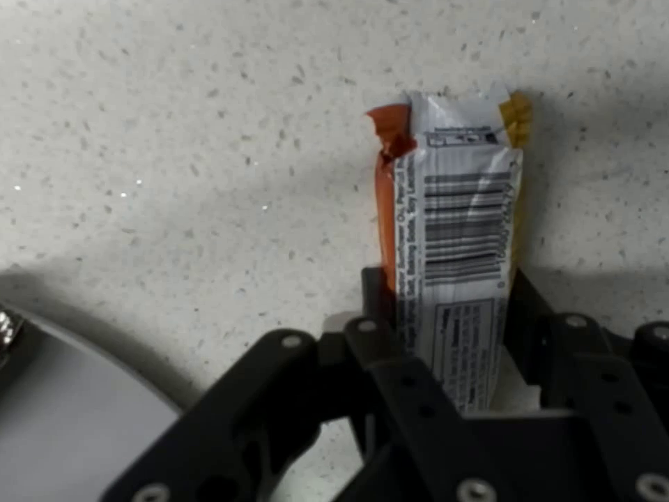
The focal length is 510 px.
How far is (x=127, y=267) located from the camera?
179 millimetres

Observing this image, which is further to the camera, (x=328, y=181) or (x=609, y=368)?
(x=328, y=181)

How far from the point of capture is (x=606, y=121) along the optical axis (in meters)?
0.153

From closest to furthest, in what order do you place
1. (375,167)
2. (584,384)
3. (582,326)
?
(584,384), (582,326), (375,167)

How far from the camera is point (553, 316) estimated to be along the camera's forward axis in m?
0.125

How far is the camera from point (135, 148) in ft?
0.537

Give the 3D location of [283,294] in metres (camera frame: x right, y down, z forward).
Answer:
(-0.018, 0.015, 0.180)

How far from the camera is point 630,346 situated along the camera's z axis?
121 mm

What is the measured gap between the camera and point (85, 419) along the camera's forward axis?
0.651 ft

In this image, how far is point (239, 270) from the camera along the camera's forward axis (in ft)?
0.582

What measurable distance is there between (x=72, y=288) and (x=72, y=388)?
0.129 feet

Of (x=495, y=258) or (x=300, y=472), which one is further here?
(x=300, y=472)

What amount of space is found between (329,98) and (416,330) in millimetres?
75

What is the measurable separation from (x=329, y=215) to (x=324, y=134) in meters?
0.027

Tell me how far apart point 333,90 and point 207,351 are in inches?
4.10

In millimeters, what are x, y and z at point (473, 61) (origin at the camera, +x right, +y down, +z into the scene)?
(41, -56, 149)

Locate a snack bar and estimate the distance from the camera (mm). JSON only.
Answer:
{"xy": [463, 202], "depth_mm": 141}

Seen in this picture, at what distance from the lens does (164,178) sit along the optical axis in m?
0.167
